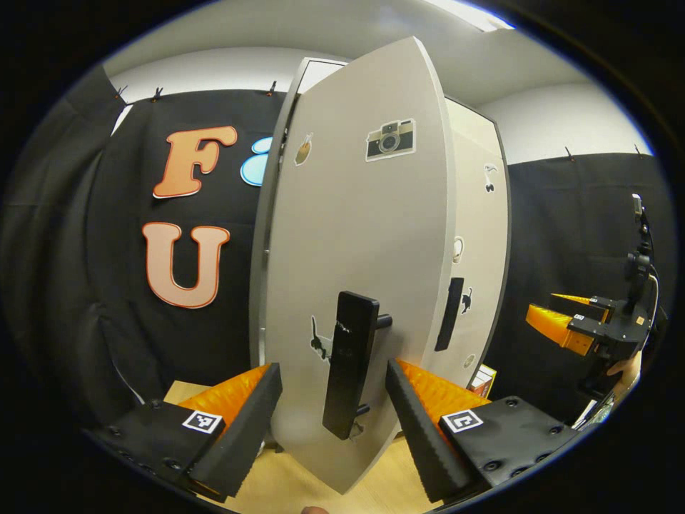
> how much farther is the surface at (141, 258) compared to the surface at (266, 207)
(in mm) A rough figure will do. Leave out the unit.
243
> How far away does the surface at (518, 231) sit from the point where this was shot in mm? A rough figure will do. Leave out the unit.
712
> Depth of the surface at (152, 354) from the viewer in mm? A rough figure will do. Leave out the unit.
562
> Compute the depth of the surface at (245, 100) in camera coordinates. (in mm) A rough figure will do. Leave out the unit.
634
